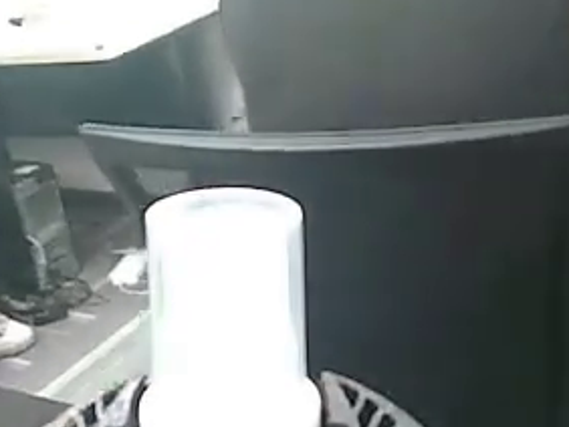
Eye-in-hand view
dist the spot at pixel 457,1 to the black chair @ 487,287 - 0.23 meters.
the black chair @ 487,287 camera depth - 0.72 meters.
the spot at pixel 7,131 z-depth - 2.52 meters.
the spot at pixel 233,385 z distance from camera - 0.12 meters.
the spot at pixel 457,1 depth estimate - 0.72 meters.
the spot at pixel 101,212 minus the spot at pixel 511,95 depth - 2.01 meters.
